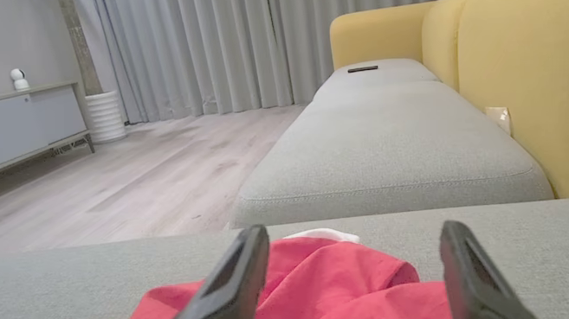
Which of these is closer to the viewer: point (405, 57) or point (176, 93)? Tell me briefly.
Pretty sure it's point (405, 57).
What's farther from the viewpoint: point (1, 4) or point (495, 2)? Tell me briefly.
Farther: point (1, 4)
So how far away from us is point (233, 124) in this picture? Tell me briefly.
It's about 348 centimeters away.
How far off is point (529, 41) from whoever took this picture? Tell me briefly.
Its depth is about 79 centimeters.
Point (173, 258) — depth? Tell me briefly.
I'd estimate 47 centimeters.
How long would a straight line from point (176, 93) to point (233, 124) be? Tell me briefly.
Roughly 107 centimeters.
